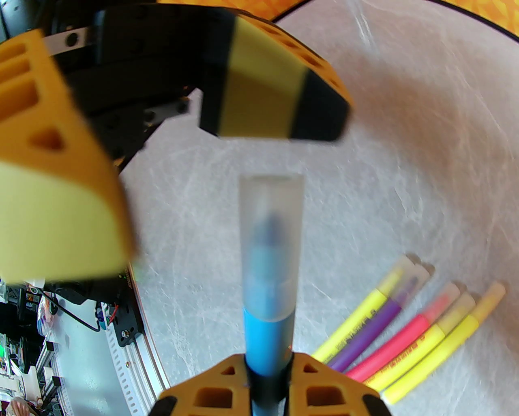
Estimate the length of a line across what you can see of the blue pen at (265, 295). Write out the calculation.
True span ≈ 1.3 cm
Edges: (243, 295), (296, 295)
Span in the image = 296 - 243 = 53 px
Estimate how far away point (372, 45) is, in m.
0.302
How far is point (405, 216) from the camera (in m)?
0.217
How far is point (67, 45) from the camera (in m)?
0.061
